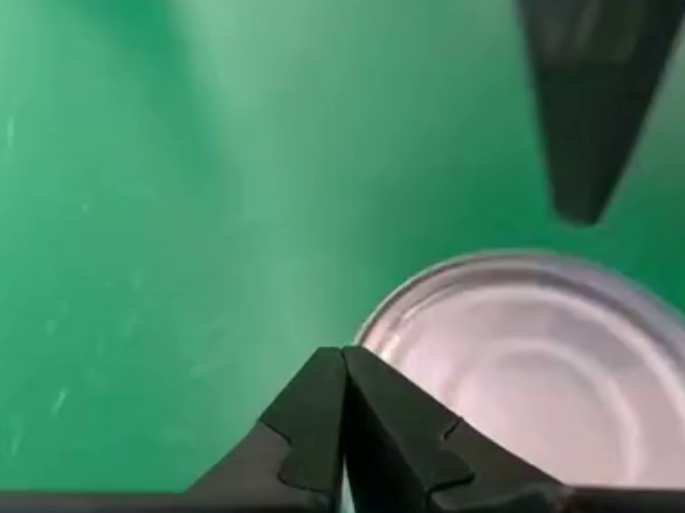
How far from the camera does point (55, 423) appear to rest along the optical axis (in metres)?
0.157

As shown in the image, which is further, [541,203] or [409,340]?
[541,203]

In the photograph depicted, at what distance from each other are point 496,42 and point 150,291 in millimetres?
168

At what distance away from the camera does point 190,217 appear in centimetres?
19.4

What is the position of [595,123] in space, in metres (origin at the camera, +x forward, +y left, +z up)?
(0.134, -0.055, 0.029)

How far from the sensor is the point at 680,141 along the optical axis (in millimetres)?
218

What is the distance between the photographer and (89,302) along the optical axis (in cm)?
17.7

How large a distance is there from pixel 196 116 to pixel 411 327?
12.5 centimetres

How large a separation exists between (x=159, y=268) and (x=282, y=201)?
1.84 inches

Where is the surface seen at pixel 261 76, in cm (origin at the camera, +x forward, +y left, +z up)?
(22.9, 3.2, 7.0)

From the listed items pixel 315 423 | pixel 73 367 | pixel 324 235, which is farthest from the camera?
pixel 324 235

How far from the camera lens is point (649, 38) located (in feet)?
0.400

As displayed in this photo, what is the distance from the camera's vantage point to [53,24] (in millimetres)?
243

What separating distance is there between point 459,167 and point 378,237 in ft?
0.136

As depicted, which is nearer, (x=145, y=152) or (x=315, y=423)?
(x=315, y=423)

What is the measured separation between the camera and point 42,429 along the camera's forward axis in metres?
0.156

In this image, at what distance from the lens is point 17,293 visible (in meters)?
0.177

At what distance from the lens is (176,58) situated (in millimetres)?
234

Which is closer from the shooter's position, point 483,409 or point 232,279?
point 483,409

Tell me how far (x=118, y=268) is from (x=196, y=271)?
26 mm

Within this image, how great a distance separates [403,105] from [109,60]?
0.395 ft

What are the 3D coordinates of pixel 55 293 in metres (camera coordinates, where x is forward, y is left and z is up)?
(0.178, 0.091, -0.012)

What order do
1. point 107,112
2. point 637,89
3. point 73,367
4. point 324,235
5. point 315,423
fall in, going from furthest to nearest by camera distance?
point 107,112, point 324,235, point 73,367, point 637,89, point 315,423
